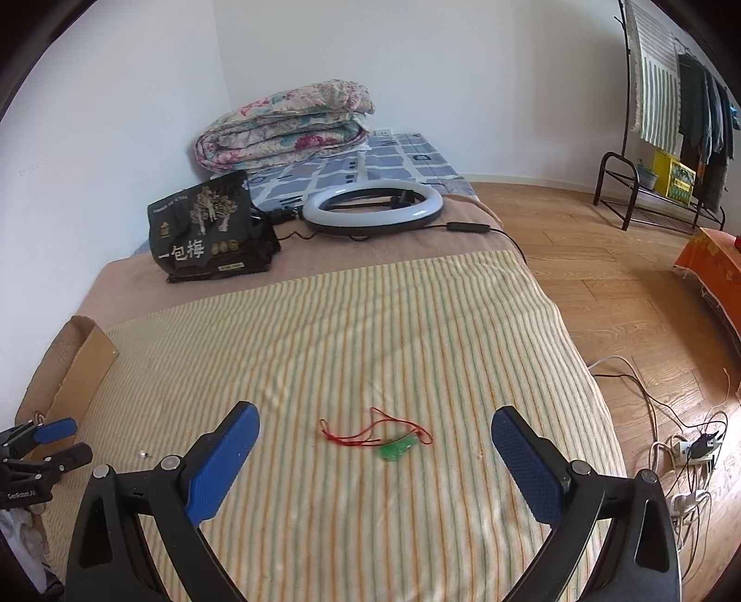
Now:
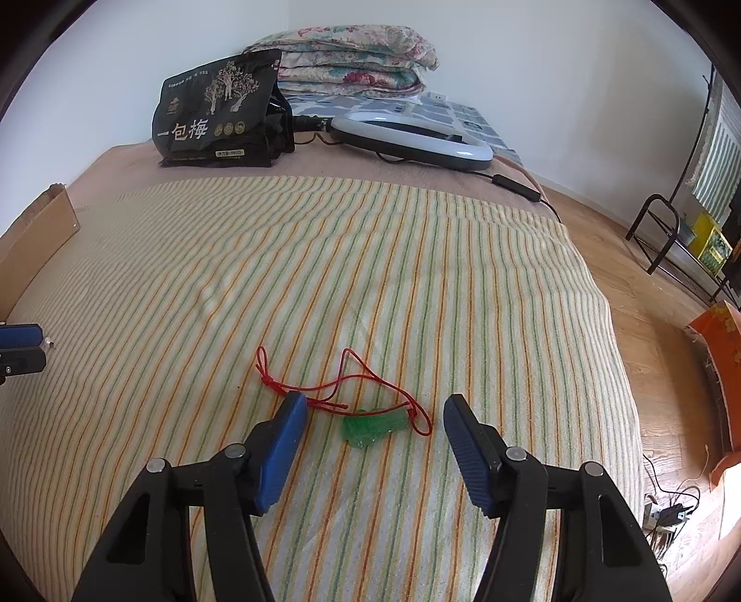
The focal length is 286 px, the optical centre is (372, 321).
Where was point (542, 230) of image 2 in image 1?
[492, 264]
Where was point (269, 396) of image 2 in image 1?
[333, 446]
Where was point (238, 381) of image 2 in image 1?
[311, 443]
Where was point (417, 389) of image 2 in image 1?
[419, 419]
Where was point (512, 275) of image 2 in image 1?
[469, 320]
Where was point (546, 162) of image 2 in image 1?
[499, 160]
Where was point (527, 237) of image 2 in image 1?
[479, 278]
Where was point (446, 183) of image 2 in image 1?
[410, 248]
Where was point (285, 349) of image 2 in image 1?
[335, 416]
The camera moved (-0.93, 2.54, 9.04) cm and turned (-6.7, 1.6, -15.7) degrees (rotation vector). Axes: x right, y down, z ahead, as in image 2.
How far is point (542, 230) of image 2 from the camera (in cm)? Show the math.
Same point in image 1: (492, 264)
Lens distortion: too large to triangulate
Estimated depth ≈ 24.6 cm
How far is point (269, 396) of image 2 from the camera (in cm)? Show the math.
Same point in image 1: (333, 446)
Lens distortion: too large to triangulate
Estimated depth ≈ 12.4 cm
